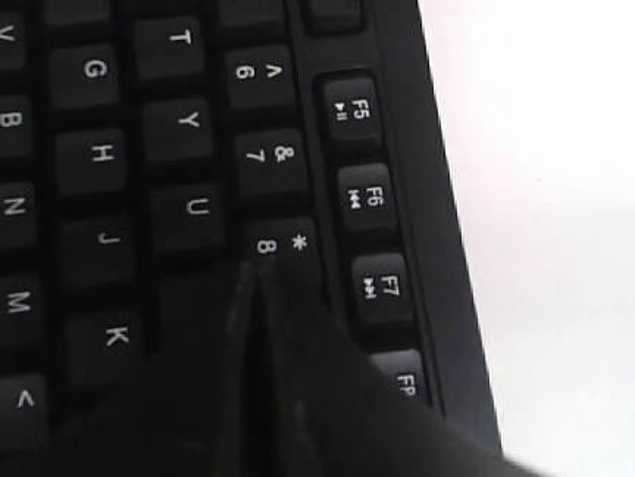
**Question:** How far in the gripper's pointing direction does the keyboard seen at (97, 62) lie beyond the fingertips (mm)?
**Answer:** Around 53 mm to go.

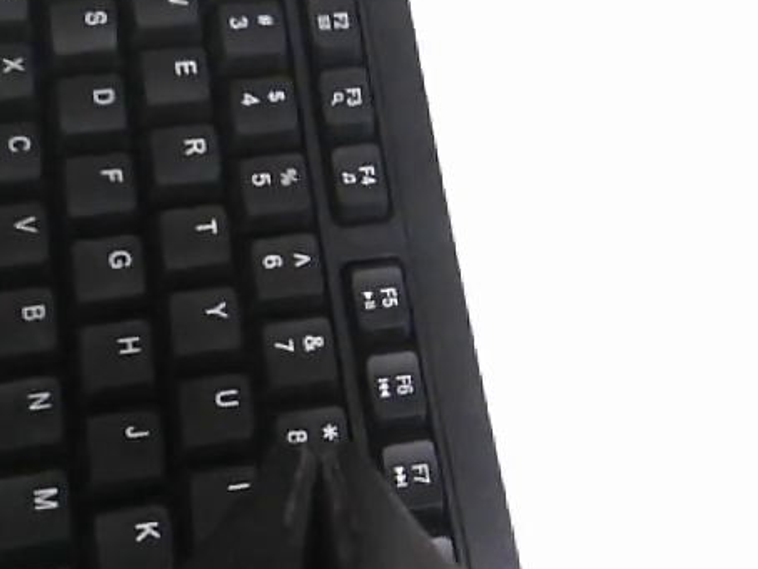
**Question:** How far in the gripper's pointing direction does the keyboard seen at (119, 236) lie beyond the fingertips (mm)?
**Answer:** Around 73 mm to go.

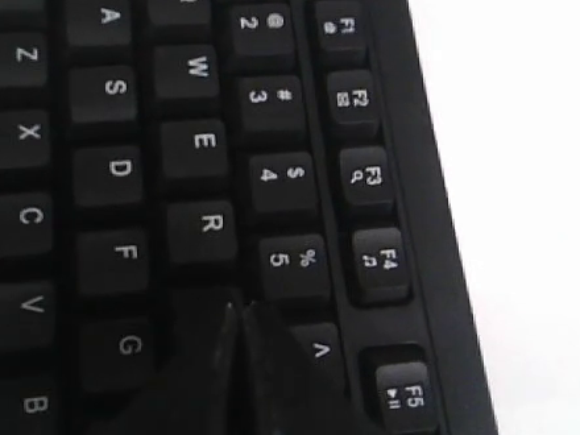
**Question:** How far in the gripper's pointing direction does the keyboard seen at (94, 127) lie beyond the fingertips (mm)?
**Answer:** Around 39 mm to go.

